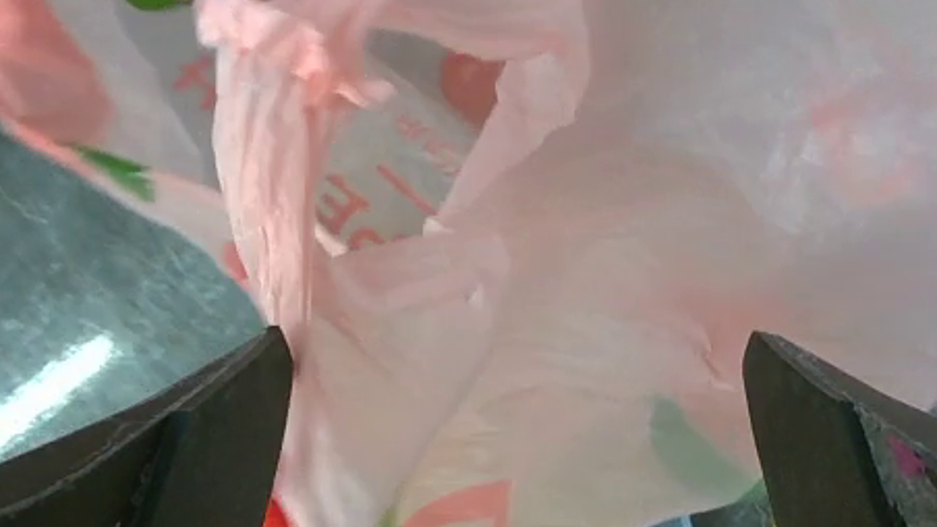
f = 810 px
The lateral move that lines the hand up with the bag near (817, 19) is 9.9 centimeters right.
Looking down the gripper's axis, the fingertips are behind the bag by 14.8 centimeters.
